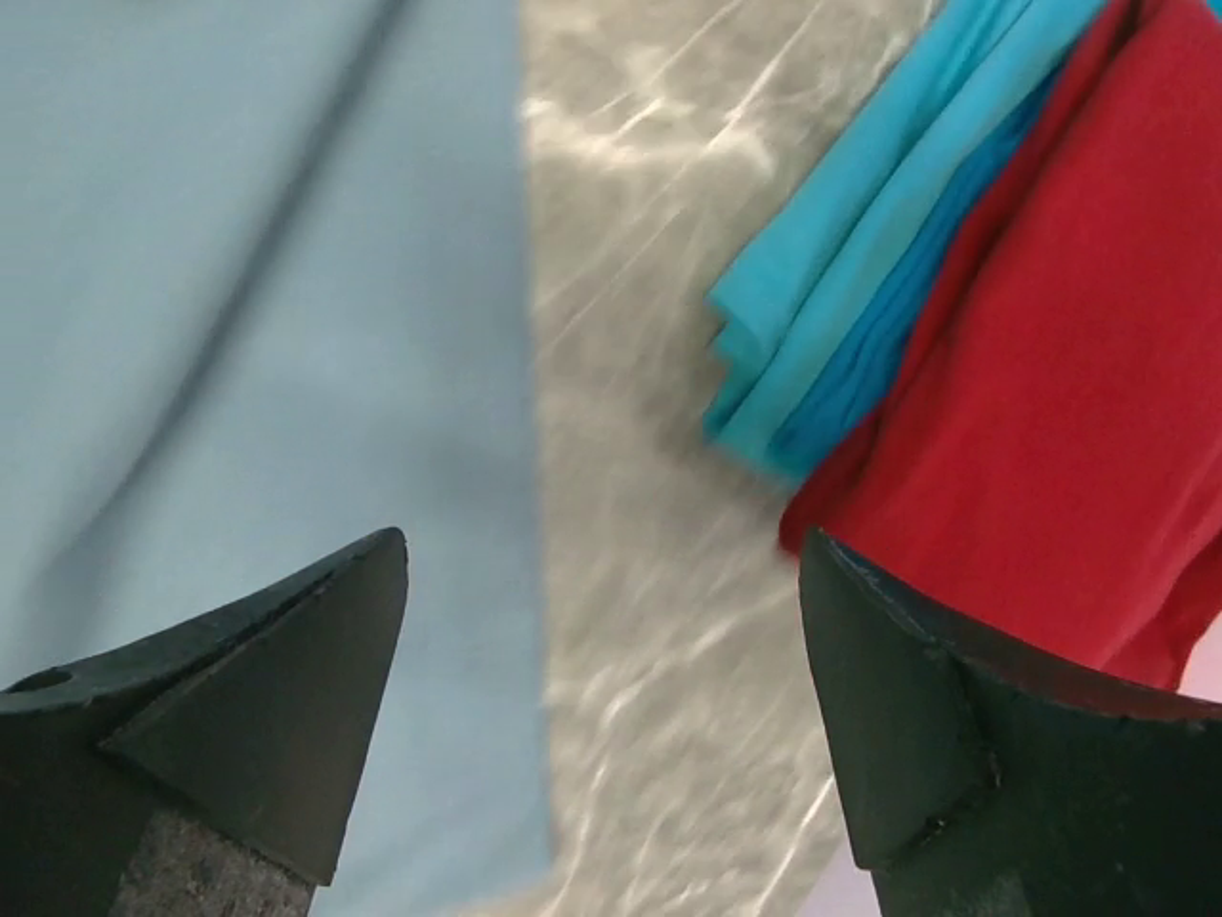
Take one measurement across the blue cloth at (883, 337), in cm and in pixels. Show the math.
True span ≈ 13.4 cm
Endpoints: (790, 473), (1046, 100)
Span in pixels = sqrt((1046 - 790)^2 + (473 - 100)^2) = 452 px
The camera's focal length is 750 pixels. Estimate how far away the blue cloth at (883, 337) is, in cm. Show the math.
Depth = focal length * true span / span in pixels = 750 * 13.4 / 452 = 22.2 cm
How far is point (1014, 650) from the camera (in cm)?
8.7
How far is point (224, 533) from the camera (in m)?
0.198
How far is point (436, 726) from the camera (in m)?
0.250
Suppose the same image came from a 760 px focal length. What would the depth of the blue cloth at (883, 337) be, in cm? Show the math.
Depth = focal length * true span / span in pixels = 760 * 13.4 / 452 = 22.5 cm
